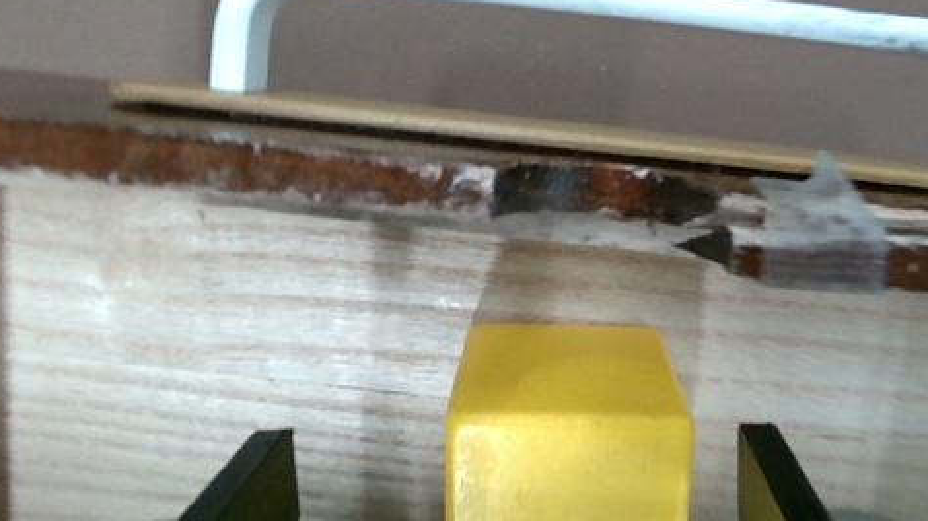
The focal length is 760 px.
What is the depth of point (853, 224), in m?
0.123
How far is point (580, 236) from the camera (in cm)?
12.8
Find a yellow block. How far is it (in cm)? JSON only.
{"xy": [567, 500], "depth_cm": 14.8}
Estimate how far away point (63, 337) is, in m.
0.189
